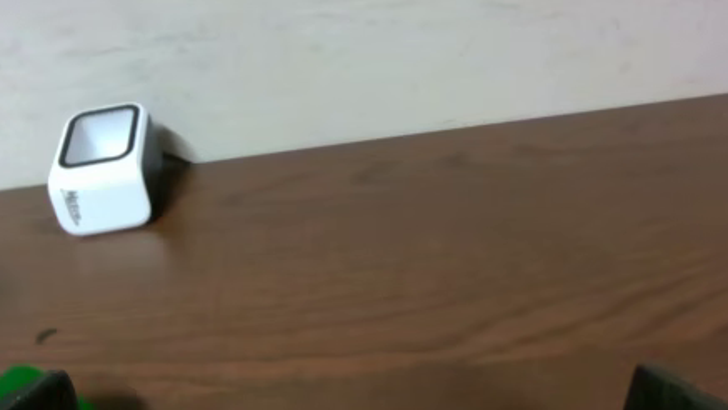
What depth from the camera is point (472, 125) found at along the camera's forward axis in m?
0.60

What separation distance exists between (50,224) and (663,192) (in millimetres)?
564

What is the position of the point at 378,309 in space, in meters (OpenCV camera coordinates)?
(0.010, 0.070, 0.360)

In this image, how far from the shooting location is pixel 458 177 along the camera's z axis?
503 mm

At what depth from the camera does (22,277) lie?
453 millimetres

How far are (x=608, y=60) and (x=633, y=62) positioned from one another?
27 mm

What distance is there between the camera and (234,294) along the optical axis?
1.298 ft

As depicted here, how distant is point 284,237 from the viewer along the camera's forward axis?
1.488ft

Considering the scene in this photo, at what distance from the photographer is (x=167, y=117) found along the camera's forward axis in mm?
588

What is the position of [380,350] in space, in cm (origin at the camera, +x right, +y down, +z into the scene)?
(1.0, 8.9, 32.6)

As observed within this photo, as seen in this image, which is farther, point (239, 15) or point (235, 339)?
point (239, 15)

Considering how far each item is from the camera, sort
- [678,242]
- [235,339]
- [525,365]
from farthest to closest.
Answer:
[678,242] → [235,339] → [525,365]

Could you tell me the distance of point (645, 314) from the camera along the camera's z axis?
325 millimetres

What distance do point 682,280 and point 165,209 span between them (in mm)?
439

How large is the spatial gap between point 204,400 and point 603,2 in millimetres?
509

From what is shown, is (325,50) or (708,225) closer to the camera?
(708,225)

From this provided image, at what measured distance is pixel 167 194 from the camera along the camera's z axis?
0.55m

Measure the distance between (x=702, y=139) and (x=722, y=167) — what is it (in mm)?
57

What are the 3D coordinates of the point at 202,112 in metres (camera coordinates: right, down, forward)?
(-0.176, -0.100, 0.585)

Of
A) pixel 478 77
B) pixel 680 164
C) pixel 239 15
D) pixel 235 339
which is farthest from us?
pixel 478 77

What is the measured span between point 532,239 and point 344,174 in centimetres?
20.7

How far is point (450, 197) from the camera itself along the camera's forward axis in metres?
0.47

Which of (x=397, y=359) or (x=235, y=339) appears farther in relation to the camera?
(x=235, y=339)
